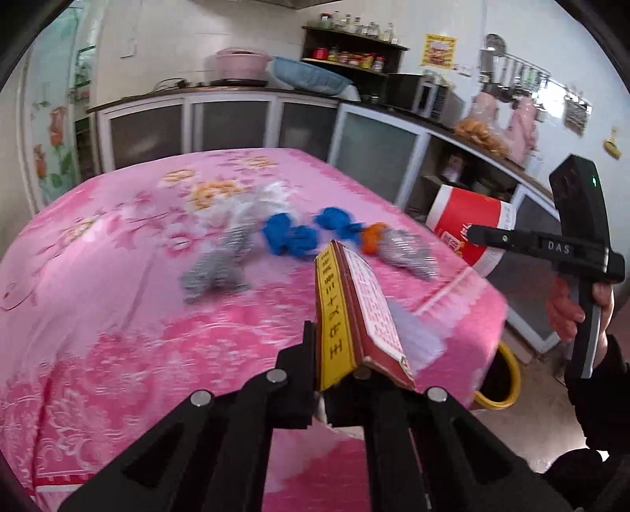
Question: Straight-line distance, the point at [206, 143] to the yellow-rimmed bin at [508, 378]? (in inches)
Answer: approx 62.5 inches

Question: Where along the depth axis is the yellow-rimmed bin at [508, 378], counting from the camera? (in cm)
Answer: Roughly 52.8 centimeters from the viewpoint.

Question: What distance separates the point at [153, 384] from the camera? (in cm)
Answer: 14.6 centimeters, roughly.

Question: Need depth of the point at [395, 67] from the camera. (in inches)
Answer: Estimated at 52.7 inches.

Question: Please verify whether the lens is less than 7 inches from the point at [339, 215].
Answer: no

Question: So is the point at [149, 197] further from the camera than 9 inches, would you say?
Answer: yes

